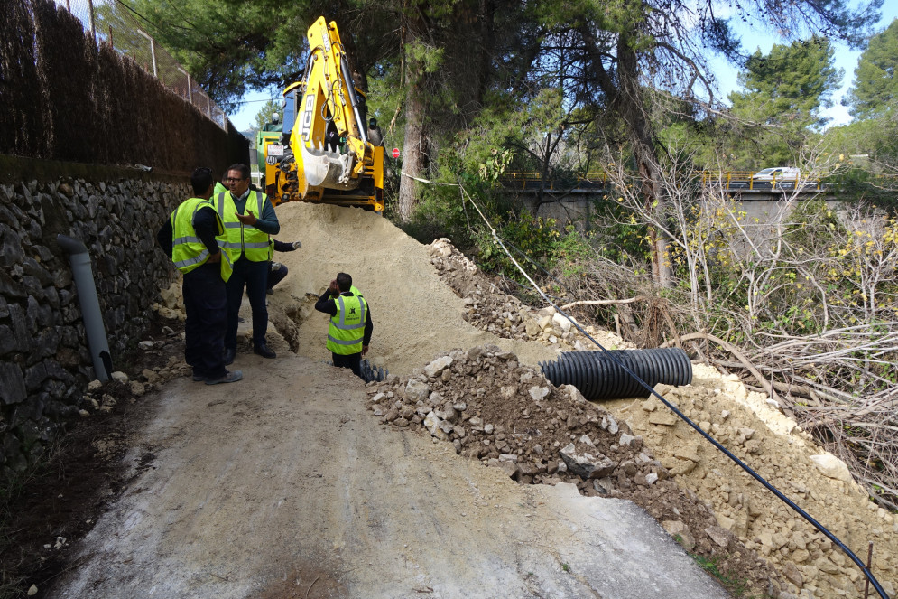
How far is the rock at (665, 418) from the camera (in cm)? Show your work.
Edge pixels: (649, 416), (678, 419)
Actual size ≈ 27.0 cm
Apparent size = sqrt((678 - 649)^2 + (419 - 416)^2) = 29 px
Focal length ≈ 560 px
Distance from the camera = focal length * actual size / apparent size = 560 * 27.0 / 29 = 521.4 cm
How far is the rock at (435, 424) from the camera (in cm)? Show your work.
Edge pixels: (424, 419), (448, 436)
Actual size ≈ 22.5 cm
Apparent size = sqrt((448 - 424)^2 + (436 - 419)^2) = 29 px
Distance from the camera = focal length * actual size / apparent size = 560 * 22.5 / 29 = 434.5 cm
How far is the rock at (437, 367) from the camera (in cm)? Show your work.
Edge pixels: (426, 374), (451, 357)
Actual size ≈ 26.8 cm
Apparent size = sqrt((451 - 426)^2 + (374 - 357)^2) = 30 px
Distance from the camera = focal length * actual size / apparent size = 560 * 26.8 / 30 = 500.3 cm
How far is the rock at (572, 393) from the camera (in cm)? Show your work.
Edge pixels: (563, 384), (582, 403)
Actual size ≈ 22.9 cm
Apparent size = sqrt((582 - 563)^2 + (403 - 384)^2) = 27 px
Distance from the camera = focal length * actual size / apparent size = 560 * 22.9 / 27 = 475.0 cm
